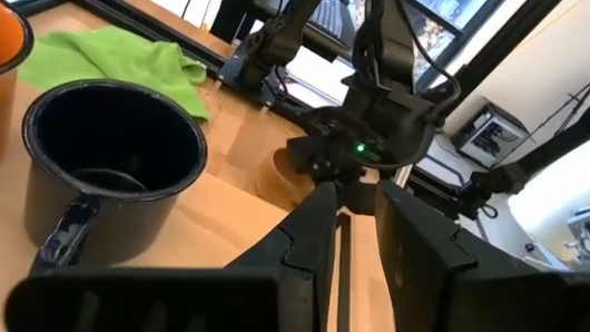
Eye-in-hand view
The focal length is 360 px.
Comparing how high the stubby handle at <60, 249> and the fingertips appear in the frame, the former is lower.
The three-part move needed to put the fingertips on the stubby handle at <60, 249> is 0.143 meters left, 0.063 meters down and 0.057 meters forward.
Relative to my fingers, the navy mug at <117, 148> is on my left.
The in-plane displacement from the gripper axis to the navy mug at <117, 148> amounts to 0.166 meters left and 0.050 meters down.
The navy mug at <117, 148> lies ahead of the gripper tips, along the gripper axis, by 0.164 meters.
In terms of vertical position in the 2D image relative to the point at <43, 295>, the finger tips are further up.
